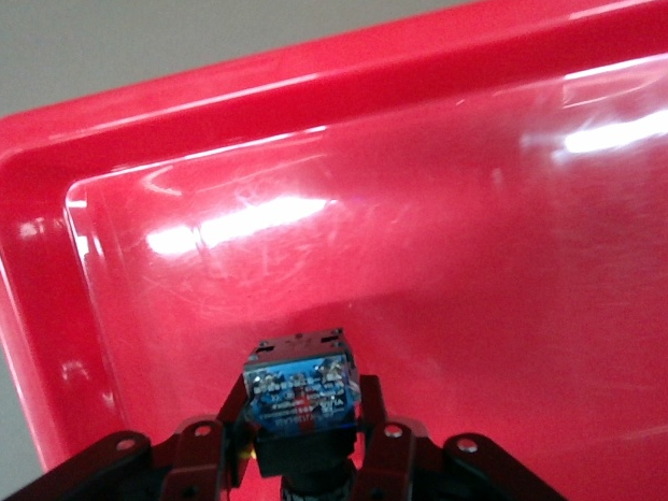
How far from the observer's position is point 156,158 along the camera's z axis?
0.593 ft

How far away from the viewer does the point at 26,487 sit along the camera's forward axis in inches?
3.69

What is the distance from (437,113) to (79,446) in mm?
212

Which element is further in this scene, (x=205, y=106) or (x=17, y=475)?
(x=17, y=475)

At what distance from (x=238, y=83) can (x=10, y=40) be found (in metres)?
0.118

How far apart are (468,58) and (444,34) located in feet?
0.041

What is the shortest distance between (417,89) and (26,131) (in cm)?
14.9

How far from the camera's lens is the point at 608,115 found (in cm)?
16.4

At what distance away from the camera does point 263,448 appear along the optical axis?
0.128 m

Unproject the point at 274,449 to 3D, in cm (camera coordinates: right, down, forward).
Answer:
(-1.8, 6.2, 12.8)

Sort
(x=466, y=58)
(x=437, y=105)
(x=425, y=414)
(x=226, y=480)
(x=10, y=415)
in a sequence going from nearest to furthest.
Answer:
(x=226, y=480) → (x=466, y=58) → (x=437, y=105) → (x=425, y=414) → (x=10, y=415)

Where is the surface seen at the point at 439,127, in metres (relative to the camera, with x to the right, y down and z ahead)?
(0.043, -0.050, 0.170)

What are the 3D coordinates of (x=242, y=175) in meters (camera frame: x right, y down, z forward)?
(-0.040, -0.032, 0.181)

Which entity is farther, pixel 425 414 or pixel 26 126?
pixel 425 414

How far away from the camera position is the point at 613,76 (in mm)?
162

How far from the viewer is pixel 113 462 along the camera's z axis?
0.102 m

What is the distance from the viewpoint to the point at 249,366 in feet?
0.432

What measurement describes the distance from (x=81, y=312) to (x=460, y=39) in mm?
195

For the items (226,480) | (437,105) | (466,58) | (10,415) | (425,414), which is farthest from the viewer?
(10,415)

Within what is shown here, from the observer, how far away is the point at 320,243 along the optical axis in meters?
0.182

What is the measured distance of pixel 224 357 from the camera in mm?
195

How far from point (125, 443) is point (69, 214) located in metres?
0.125

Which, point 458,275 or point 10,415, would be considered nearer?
point 458,275
